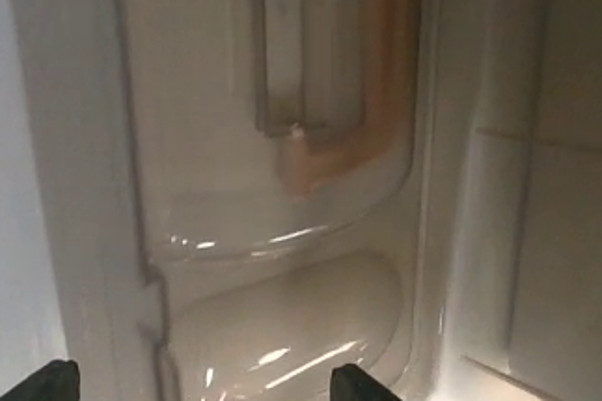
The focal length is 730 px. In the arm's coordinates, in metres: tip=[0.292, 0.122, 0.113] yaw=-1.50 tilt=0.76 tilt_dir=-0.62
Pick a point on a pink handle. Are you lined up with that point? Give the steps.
Pink handle: pixel (353, 159)
Going straight down, the gripper lands at: (42, 260)
Gap right in the picture ≈ 0.126 m
Gap up in the picture ≈ 0.023 m
Picture right, in the arm's axes = (cos(yaw), sin(yaw)) = (cos(-1.50), sin(-1.50)) = (0.071, -0.997)
Picture up, in the arm's axes = (-sin(yaw), cos(yaw)) = (0.997, 0.071)
Move = gap right × picture right + gap up × picture up = 0.126 × (0.071, -0.997) + 0.023 × (0.997, 0.071) = (0.032, -0.124) m
New position = tip + move = (0.292, 0.122) + (0.032, -0.124) = (0.324, -0.002) m
Length of the move = √(0.032² + (-0.124)²) = 0.128 m
Lined up (within 0.02 m)? 0.128 ≥ 0.02, so no
